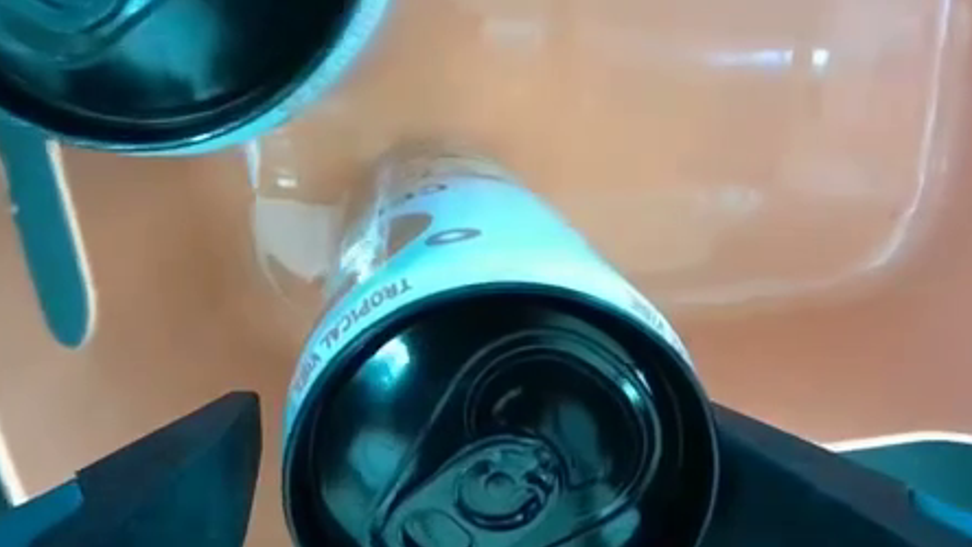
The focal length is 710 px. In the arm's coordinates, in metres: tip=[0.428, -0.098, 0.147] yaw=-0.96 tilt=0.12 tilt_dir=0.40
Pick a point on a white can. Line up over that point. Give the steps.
White can: pixel (495, 454)
Going straight down, the gripper lands at: (469, 432)
Gap right in the image ≈ -0.001 m
Gap up in the image ≈ 0.008 m, after correcting for the viewing angle (in raw pixels, the point is below the landing spot)
Image right, in the arm's axes = (cos(yaw), sin(yaw)) = (cos(-0.96), sin(-0.96)) = (0.574, -0.819)
Image up, in the arm's axes = (-sin(yaw), cos(yaw)) = (0.819, 0.574)
Move = gap right × image right + gap up × image up = -0.001 × (0.574, -0.819) + 0.008 × (0.819, 0.574) = (0.006, 0.005) m
Target = tip + move = (0.428, -0.098) + (0.006, 0.005) = (0.434, -0.093) m
Length of the move = √(0.006² + 0.005²) = 0.008 m
Lined up before moving (within 0.02 m)? 0.008 < 0.02, so yes
